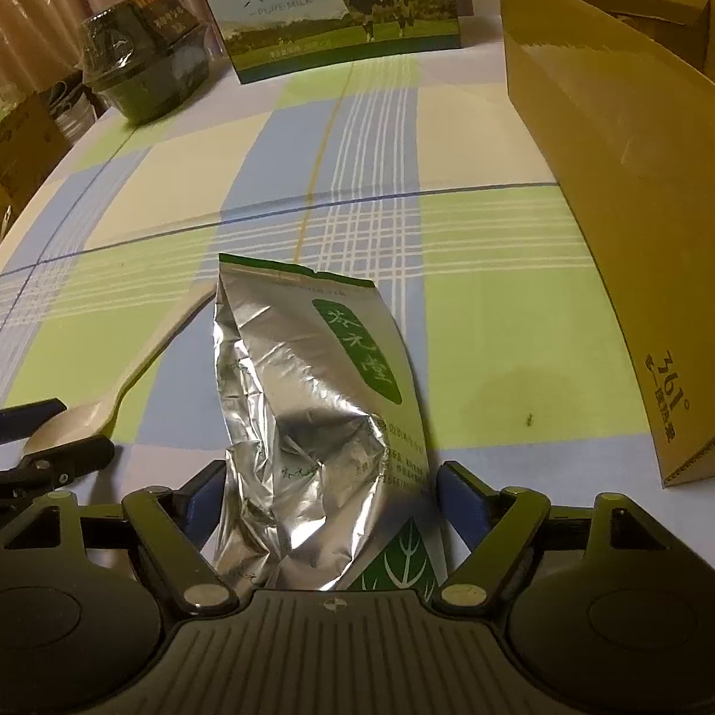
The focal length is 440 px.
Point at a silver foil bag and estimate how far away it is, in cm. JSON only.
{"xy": [327, 505], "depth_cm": 11.3}
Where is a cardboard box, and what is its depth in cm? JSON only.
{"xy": [670, 128], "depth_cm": 9.5}
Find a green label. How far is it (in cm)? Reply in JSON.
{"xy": [340, 319], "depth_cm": 15.8}
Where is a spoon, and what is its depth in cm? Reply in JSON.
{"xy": [86, 420], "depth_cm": 22.0}
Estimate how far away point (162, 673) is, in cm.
4.0
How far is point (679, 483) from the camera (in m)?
0.136
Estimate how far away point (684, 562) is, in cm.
5.2
